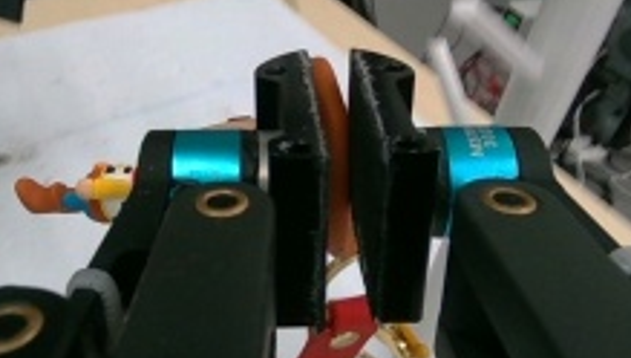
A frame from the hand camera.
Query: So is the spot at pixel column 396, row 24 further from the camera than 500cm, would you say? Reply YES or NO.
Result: NO
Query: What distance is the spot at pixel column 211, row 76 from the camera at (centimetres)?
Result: The camera is 48.6cm from the spot at pixel column 211, row 76.
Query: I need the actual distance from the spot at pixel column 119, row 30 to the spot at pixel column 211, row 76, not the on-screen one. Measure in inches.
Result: 4.0in
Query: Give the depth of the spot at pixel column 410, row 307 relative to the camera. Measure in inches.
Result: It's 3.8in away.
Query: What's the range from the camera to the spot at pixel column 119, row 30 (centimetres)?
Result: 51.7cm from the camera.
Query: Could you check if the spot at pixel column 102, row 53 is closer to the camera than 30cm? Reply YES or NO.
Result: NO
